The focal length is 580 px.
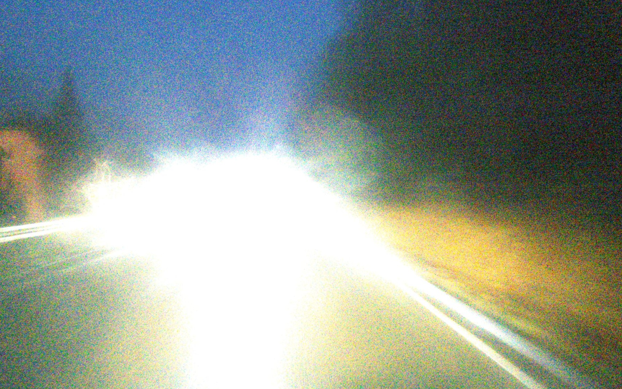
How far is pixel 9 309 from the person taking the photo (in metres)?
7.35

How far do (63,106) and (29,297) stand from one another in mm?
50025

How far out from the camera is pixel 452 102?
2391 centimetres

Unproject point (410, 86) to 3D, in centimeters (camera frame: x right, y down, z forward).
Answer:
(463, -481, 2702)

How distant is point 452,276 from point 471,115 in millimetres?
13726

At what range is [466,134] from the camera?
887 inches

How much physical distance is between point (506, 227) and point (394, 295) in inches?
166

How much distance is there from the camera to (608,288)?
278 inches

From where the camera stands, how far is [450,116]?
2364 centimetres

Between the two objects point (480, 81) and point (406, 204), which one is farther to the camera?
point (406, 204)

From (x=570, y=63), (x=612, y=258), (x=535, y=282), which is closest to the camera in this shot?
(x=612, y=258)

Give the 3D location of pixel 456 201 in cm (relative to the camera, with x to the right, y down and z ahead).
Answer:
(454, 21, 1806)

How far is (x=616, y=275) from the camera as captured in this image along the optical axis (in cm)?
724

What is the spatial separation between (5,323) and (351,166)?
47.4 metres

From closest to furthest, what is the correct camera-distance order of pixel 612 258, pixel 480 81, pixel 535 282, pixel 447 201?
pixel 612 258 < pixel 535 282 < pixel 447 201 < pixel 480 81

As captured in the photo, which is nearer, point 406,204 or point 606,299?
point 606,299

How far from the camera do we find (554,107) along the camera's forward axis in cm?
1501

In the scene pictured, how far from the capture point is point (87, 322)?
685 centimetres

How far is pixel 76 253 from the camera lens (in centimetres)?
1426

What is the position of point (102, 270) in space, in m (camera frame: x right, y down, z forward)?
(-3.96, 1.38, 10.94)

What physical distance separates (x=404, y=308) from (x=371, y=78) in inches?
1683

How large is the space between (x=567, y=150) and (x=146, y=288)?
1030 centimetres

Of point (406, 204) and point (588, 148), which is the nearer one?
point (588, 148)
